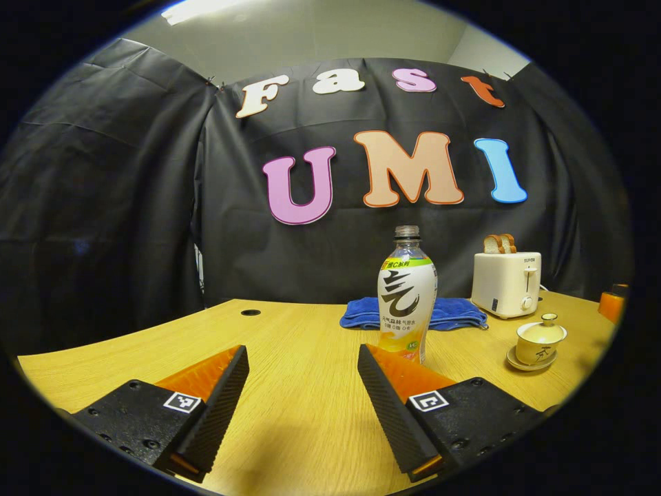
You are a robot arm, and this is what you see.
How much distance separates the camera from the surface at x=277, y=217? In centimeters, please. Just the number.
82.8
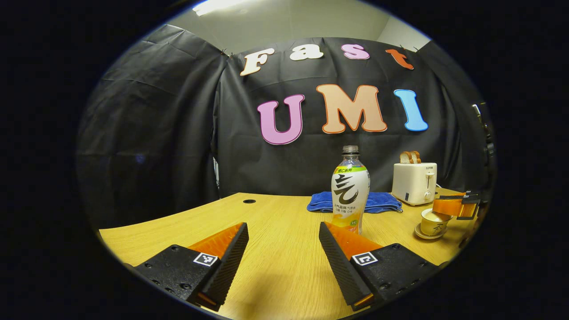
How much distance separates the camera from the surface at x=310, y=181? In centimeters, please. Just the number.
77.4
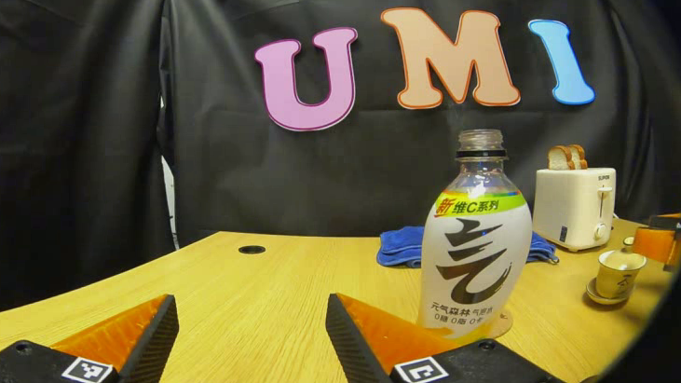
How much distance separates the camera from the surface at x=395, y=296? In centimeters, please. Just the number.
38.8
